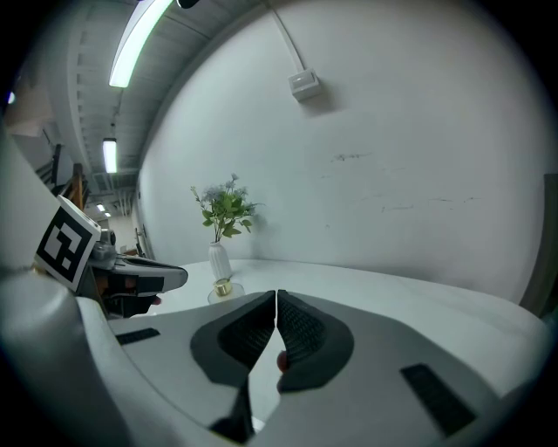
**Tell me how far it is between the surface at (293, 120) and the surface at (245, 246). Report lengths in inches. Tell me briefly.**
Best guess: 19.6 inches.

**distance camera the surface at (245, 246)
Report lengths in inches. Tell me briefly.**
Close to 21.5 inches.

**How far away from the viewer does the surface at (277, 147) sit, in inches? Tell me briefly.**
It's about 15.4 inches away.

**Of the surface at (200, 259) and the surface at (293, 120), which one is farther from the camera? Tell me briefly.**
The surface at (200, 259) is the farther one.

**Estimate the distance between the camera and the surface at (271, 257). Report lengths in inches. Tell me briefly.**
Its depth is about 19.2 inches.

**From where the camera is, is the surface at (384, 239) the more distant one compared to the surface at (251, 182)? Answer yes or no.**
no

